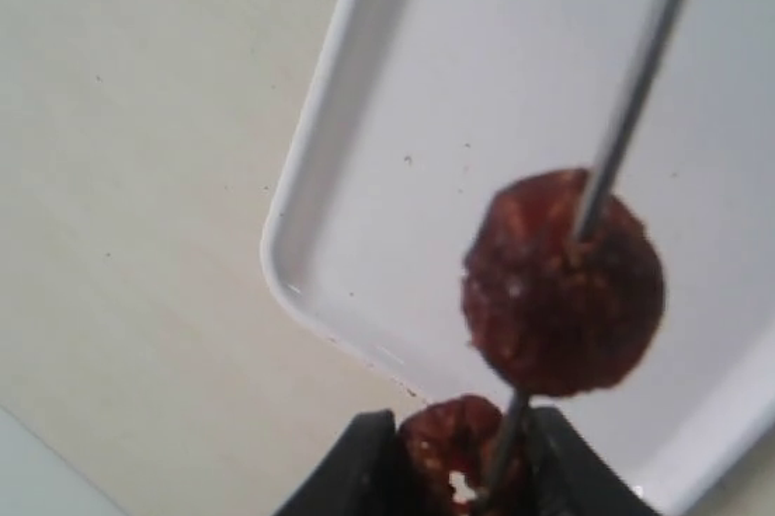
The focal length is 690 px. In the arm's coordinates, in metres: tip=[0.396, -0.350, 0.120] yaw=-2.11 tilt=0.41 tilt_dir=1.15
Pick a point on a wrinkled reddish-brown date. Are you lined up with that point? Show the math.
Wrinkled reddish-brown date: at (563, 313)
Spot straight below the gripper: (456, 459)
Offset right in the image ≈ 0.021 m
Offset up in the image ≈ 0.039 m
Image right, in the arm's axes = (cos(yaw), sin(yaw)) = (cos(-2.11), sin(-2.11)) = (-0.513, -0.858)
Image up, in the arm's axes = (-sin(yaw), cos(yaw)) = (0.858, -0.513)
Move = offset right × image right + offset up × image up = 0.021 × (-0.513, -0.858) + 0.039 × (0.858, -0.513) = (0.023, -0.038) m
Goal = tip + move = (0.396, -0.350) + (0.023, -0.038) = (0.419, -0.388) m
Distance to move = √(0.023² + (-0.038)²) = 0.044 m
Lined up (within 0.02 m)? 0.044 ≥ 0.02, so no
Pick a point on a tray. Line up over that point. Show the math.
Tray: at (464, 82)
Spot straight below the gripper: (456, 459)
Offset right in the image ≈ -0.052 m
Offset up in the image ≈ 0.044 m
Image right, in the arm's axes = (cos(yaw), sin(yaw)) = (cos(-2.11), sin(-2.11)) = (-0.513, -0.858)
Image up, in the arm's axes = (-sin(yaw), cos(yaw)) = (0.858, -0.513)
Move = offset right × image right + offset up × image up = -0.052 × (-0.513, -0.858) + 0.044 × (0.858, -0.513) = (0.064, 0.022) m
Goal = tip + move = (0.396, -0.350) + (0.064, 0.022) = (0.460, -0.328) m
Distance to move = √(0.064² + 0.022²) = 0.068 m
Lined up to begin with (within 0.02 m)? 0.068 ≥ 0.02, so no
